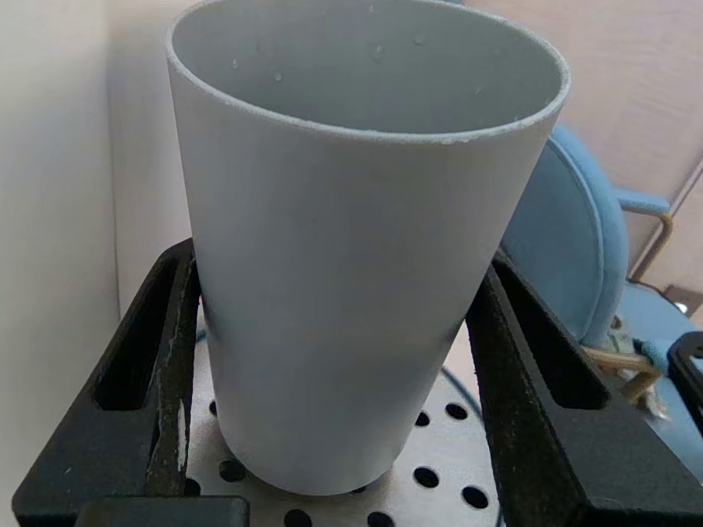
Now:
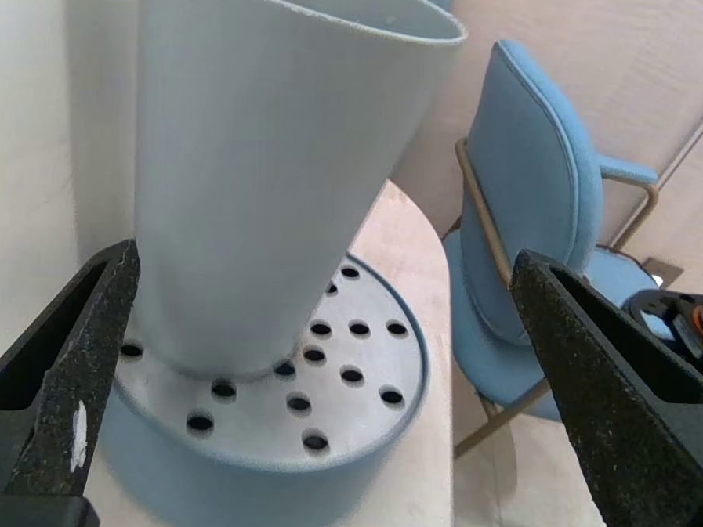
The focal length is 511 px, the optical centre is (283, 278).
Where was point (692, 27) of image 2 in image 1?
[686, 59]
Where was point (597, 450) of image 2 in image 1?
on the gripper
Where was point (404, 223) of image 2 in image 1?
hidden
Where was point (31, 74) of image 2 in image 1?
[76, 212]
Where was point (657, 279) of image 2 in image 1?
[682, 307]
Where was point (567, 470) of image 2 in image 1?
hidden
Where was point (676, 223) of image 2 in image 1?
[693, 249]
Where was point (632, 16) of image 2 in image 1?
[625, 53]
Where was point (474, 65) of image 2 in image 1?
hidden
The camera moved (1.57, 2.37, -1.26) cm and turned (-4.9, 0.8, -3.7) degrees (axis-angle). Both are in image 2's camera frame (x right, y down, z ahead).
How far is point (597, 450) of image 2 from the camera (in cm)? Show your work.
Same point in image 1: it moves with the camera, so can't triangulate
Depth ~ 8.9 cm
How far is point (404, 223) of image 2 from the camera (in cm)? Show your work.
Same point in image 1: hidden, so can't triangulate
Depth ~ 38.5 cm
